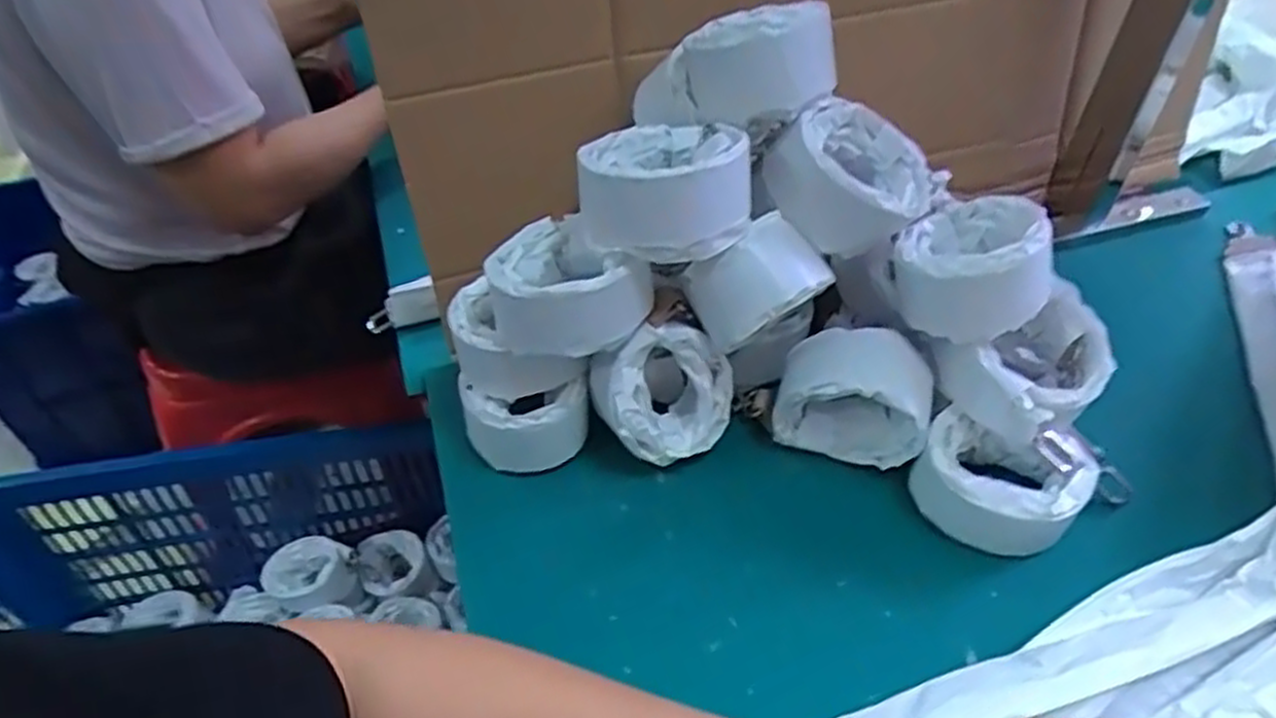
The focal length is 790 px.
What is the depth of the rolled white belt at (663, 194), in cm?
45.5
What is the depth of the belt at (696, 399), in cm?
52.9
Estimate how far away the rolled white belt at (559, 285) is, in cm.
47.8
